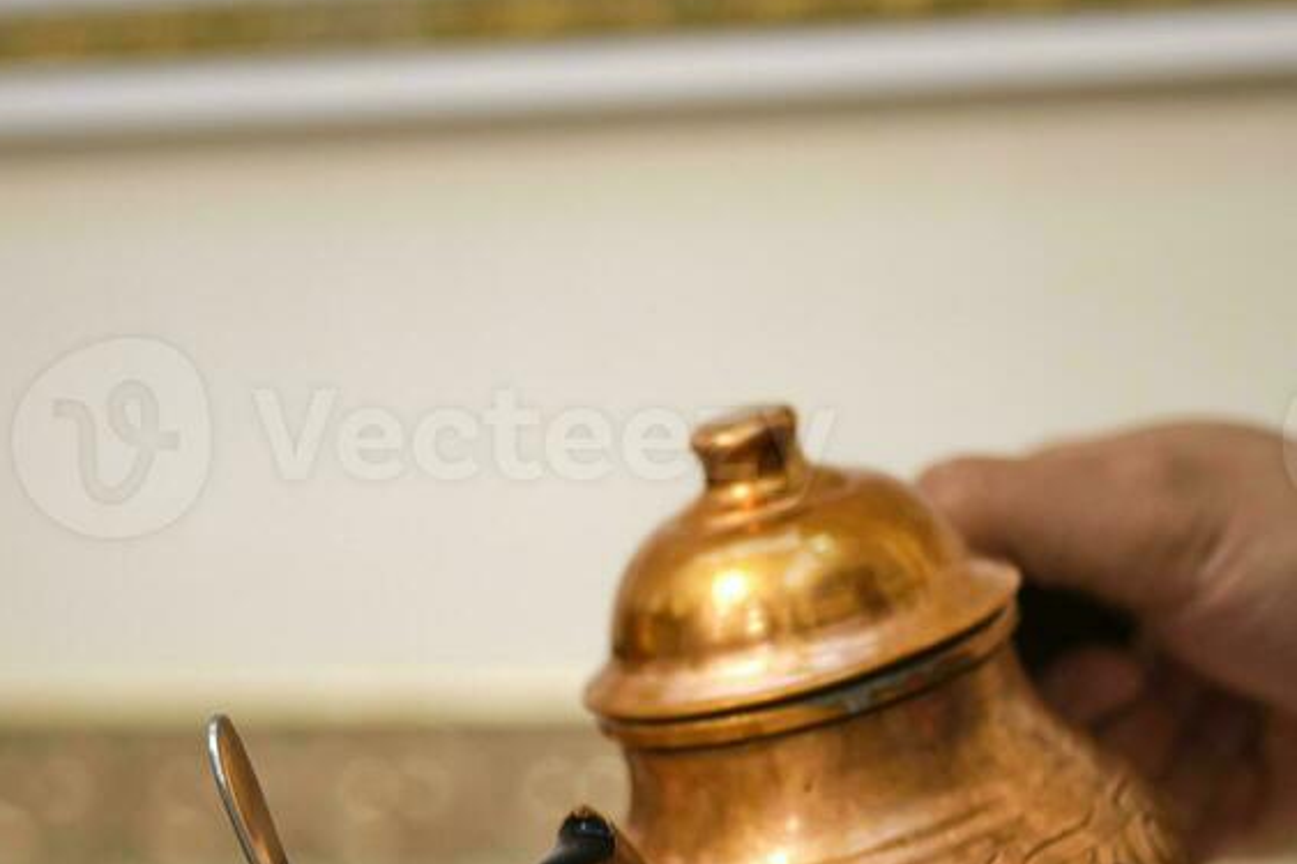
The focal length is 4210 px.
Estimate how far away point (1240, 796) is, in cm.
100.7
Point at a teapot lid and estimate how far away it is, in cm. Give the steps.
Location: (784, 581)
Opposite edges: (613, 632), (959, 535)
Size in the image = √((959 − 613)² + (632 − 535)²) = 359 px
Physical size ≈ 6.3 cm
Depth = focal length × physical size ÷ size in the image = 4210 × 6.3 ÷ 359 = 73.9 cm
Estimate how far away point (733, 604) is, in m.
0.73
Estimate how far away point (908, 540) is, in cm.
74.3
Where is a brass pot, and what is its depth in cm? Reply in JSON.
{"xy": [871, 844], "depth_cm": 72.7}
